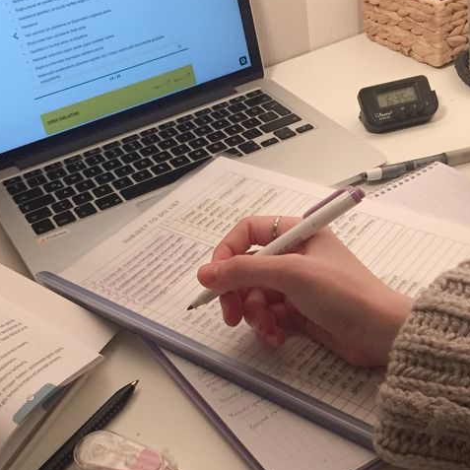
Distance of the laptop keyboard at (150, 158) relative to the wicker basket at (450, 15)? (in centimetres) Round it. Digits only.
=> 30
Where along the depth axis is the laptop keyboard, counting from the camera? (in centimetres) Round it. Digits only.
=> 96
The spot at (461, 310) vs the wicker basket at (450, 15), which is nearer the lens?
=> spot at (461, 310)
Can you estimate how far the spot at (97, 313) is from the spot at (143, 177)? (in centimetres) Round it. Digits only.
=> 18
